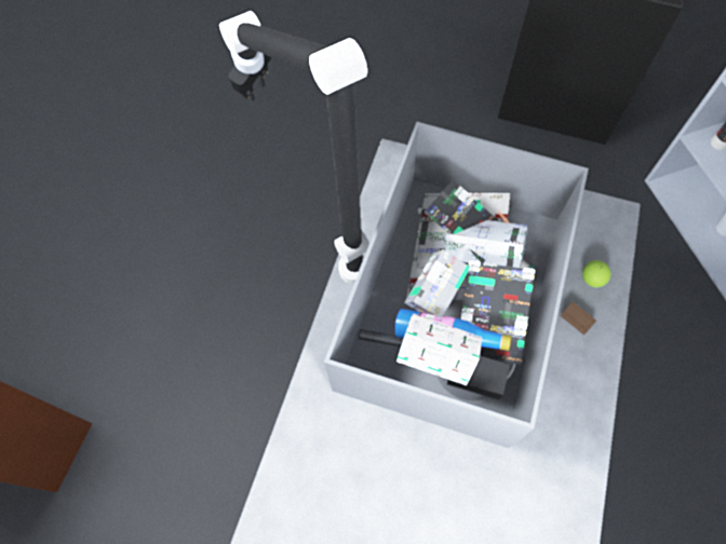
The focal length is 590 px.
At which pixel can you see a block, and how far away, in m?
(578, 318), 1.320 m

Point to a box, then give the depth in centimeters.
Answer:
(485,378), 115.3 centimeters

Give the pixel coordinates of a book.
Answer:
(498, 304)

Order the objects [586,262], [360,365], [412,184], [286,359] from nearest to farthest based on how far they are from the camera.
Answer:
[360,365] < [586,262] < [412,184] < [286,359]

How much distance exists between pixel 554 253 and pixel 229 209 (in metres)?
1.38

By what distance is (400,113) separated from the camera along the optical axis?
251.3cm

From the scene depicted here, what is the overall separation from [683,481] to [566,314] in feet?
3.14

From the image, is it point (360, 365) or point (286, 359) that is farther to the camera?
point (286, 359)

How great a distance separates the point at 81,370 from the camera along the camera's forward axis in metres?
2.05

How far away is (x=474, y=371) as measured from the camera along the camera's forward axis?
115.9 centimetres

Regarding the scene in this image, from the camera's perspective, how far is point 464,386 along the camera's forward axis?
3.843 ft

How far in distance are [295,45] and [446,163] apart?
61.9 cm

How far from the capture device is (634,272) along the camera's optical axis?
85.27 inches

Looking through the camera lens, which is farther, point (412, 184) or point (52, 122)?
point (52, 122)

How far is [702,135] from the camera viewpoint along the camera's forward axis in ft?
6.77

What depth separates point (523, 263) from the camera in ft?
4.50

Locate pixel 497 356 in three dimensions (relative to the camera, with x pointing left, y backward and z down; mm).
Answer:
(-283, -1214, 178)

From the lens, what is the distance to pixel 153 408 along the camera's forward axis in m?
1.99

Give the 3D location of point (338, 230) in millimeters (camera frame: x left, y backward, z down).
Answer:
(92, -2269, -160)

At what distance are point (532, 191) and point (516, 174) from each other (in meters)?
0.07
